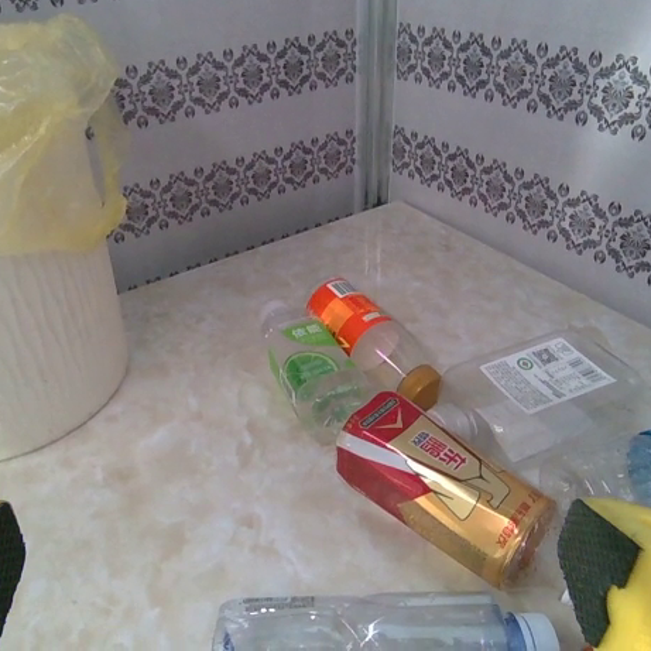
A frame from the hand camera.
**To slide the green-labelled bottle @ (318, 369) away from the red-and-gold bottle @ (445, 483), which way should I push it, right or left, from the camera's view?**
Left

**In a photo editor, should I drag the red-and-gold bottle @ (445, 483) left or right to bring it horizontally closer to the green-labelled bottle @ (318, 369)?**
Left

